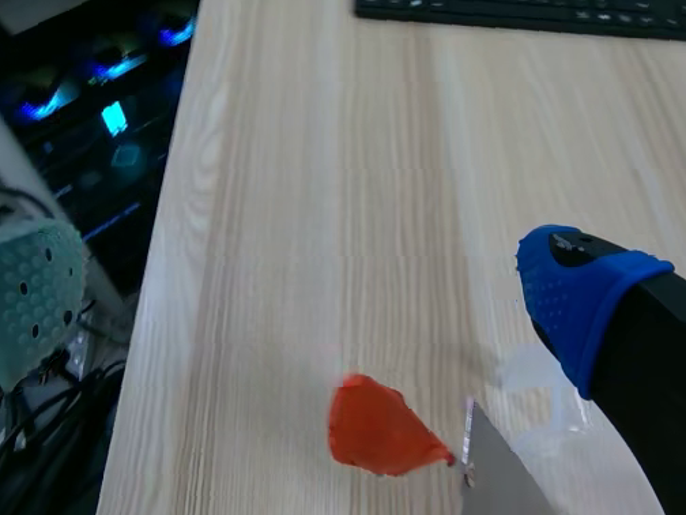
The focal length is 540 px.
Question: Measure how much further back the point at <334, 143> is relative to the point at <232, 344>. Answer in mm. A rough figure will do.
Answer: 77

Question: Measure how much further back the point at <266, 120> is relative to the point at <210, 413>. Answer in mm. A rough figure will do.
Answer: 106

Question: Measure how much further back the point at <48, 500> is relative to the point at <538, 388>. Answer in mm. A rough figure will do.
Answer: 162

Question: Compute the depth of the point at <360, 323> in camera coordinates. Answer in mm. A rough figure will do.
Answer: 317

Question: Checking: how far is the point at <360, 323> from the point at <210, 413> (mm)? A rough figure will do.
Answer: 96

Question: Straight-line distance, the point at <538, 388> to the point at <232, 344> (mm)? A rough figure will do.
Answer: 175

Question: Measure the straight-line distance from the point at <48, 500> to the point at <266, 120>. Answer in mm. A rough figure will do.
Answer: 370

